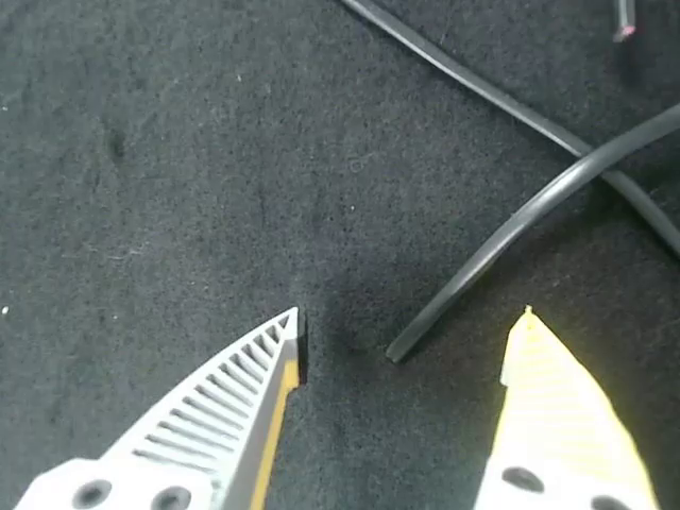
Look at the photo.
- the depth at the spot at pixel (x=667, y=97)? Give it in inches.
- Depth: 4.6 inches.
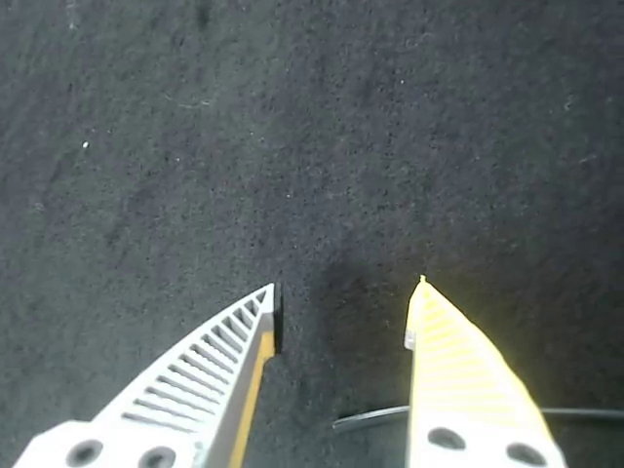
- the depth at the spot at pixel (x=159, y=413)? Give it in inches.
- Depth: 3.2 inches.
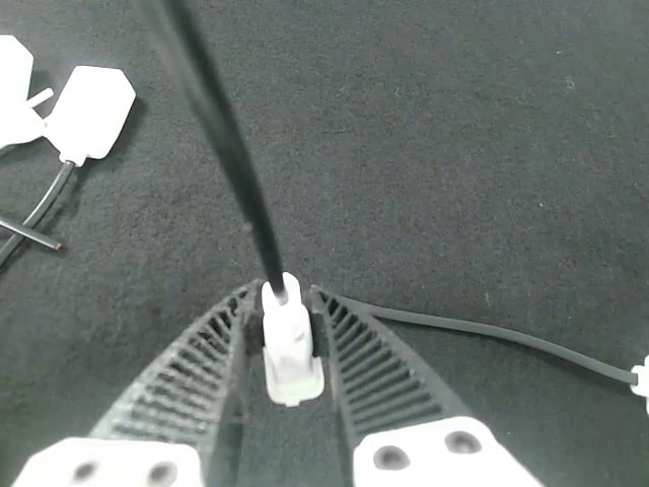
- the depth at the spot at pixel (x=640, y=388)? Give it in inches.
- Depth: 7.4 inches.
